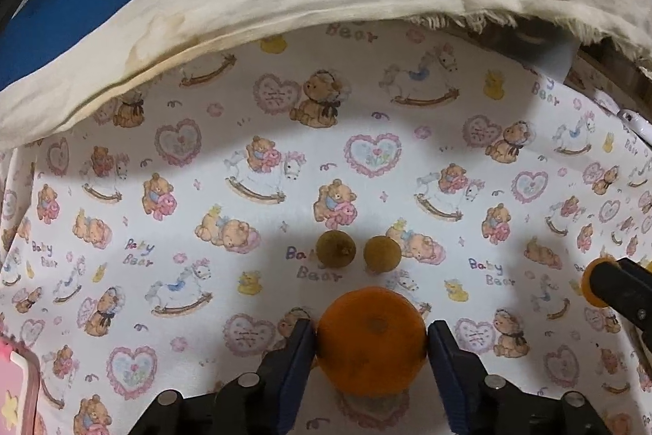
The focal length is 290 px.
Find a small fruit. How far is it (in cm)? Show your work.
Pixel: (335, 246)
Endpoints: (315, 249), (355, 249)
Span in pixels = 355 - 315 = 40 px
Real span ~ 2.4 cm
Distance = focal length * real span / span in pixels = 290 * 2.4 / 40 = 17.4 cm
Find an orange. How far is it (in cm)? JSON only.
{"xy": [371, 332], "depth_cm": 10.7}
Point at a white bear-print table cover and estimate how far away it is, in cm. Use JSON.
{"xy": [161, 230], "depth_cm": 16.7}
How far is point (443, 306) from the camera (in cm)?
17.2
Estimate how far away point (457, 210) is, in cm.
20.9
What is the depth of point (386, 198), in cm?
19.7
